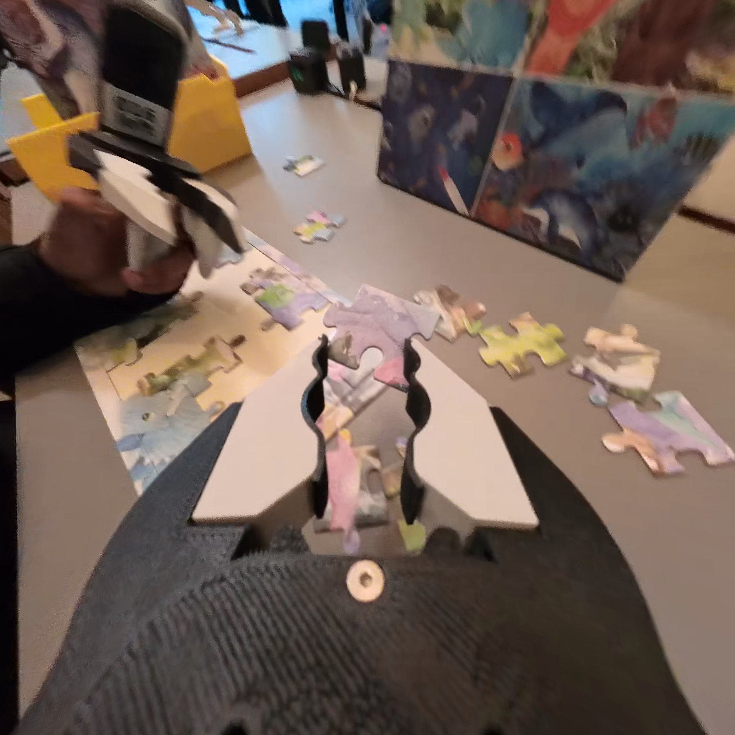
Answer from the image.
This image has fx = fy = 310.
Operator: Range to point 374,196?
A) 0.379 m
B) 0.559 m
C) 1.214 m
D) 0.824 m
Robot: A)
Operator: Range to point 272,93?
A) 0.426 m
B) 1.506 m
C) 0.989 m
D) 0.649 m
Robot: D)
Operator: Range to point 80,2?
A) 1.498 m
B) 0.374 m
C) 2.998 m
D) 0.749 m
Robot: B)
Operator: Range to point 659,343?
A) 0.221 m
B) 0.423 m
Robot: A)
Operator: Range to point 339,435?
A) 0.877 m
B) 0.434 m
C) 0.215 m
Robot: C)
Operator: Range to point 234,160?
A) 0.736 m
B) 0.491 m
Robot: B)
